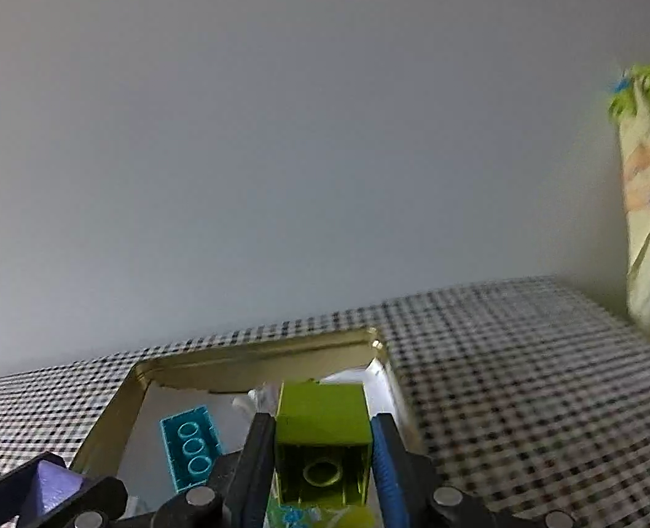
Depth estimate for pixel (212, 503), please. 6.5 centimeters
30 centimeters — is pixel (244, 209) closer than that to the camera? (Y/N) N
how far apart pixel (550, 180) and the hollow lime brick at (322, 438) 46.3 centimeters
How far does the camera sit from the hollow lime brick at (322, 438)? 10.5 centimeters
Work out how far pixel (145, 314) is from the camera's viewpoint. 43.1 centimeters
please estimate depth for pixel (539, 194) 42.8 centimeters
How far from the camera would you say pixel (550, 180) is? 42.3 centimeters
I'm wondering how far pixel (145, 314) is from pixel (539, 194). 51.8 centimeters
